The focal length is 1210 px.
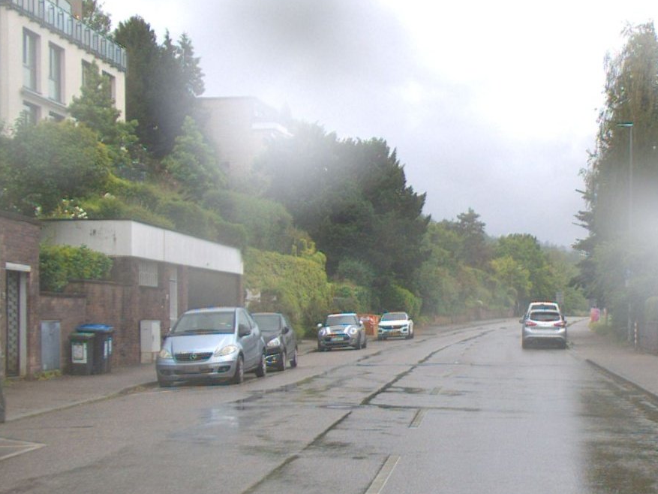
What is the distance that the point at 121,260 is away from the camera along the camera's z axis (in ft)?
110

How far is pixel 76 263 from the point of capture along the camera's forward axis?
30483 millimetres

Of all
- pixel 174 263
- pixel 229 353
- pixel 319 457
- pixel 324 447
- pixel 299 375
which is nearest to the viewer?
pixel 319 457

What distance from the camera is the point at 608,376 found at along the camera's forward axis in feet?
91.9

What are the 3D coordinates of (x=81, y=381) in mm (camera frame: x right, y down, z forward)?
(-5177, 2705, 26285)

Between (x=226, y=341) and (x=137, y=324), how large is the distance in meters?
8.17

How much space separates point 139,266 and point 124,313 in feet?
7.48

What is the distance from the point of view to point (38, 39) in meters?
58.2

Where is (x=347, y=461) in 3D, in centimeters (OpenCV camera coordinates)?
(18, 203, 1203)

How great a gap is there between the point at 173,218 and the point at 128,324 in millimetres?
9393

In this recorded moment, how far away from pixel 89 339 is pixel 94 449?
48.3 ft

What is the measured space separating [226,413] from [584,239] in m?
43.4

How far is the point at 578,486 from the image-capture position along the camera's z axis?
10.3 meters

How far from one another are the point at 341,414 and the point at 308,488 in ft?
24.1

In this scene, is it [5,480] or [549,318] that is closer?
[5,480]

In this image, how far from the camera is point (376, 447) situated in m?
13.4

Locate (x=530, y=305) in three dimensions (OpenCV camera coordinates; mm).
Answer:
(8940, 2487, 53306)

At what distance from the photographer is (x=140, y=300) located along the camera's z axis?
112 ft

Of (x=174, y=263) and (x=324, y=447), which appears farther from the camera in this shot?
(x=174, y=263)

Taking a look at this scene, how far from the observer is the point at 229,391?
2567cm

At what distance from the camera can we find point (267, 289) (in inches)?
2334

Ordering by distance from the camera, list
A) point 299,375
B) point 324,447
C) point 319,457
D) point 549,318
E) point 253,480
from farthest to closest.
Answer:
point 549,318 → point 299,375 → point 324,447 → point 319,457 → point 253,480

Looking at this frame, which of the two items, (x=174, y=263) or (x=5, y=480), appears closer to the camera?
(x=5, y=480)
